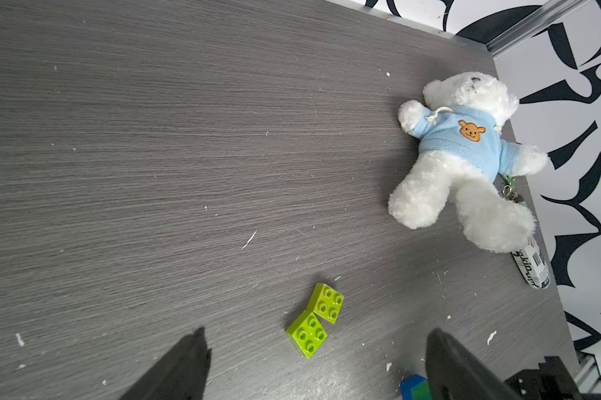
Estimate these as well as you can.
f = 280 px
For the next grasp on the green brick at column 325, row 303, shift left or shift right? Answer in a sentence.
To line up with the green brick at column 325, row 303, the gripper must shift right.
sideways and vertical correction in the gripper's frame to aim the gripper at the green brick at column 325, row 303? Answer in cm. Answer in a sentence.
The alignment correction needed for the green brick at column 325, row 303 in the tool frame is 1.5 cm right and 15.9 cm down.
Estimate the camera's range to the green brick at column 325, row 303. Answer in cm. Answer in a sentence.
The green brick at column 325, row 303 lies at roughly 31.6 cm from the camera.
